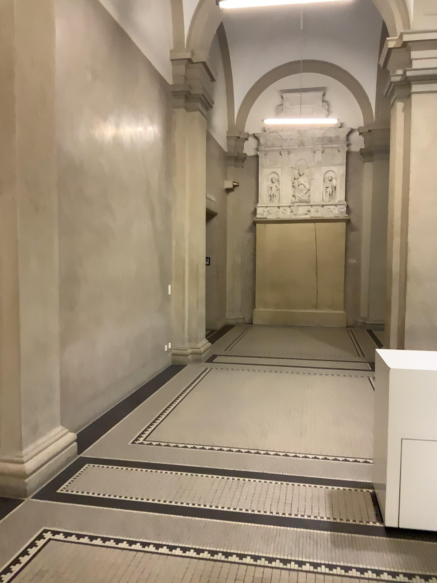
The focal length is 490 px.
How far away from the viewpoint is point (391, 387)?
2877mm

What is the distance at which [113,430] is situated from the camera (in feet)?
15.1

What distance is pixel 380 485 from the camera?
3.48m

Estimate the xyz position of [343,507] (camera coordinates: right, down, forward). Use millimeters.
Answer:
(830, 1465, 3201)

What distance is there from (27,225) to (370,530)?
296cm

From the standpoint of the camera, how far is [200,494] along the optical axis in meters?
3.37

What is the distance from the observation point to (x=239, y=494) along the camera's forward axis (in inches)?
133

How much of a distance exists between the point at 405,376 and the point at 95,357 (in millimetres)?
3096

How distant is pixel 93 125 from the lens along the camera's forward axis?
4.81 meters

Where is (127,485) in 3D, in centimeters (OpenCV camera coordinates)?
(-65, 144, 350)

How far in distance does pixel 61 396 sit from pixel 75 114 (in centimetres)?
255

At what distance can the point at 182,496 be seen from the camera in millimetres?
3338

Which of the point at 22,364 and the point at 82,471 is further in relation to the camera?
the point at 82,471

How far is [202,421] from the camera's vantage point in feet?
15.8

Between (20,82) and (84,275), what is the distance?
177cm

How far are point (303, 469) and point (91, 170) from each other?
330 cm

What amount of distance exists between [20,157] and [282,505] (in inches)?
116

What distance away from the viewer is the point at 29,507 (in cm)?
315

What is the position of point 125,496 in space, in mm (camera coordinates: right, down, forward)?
(-630, 1441, 3318)
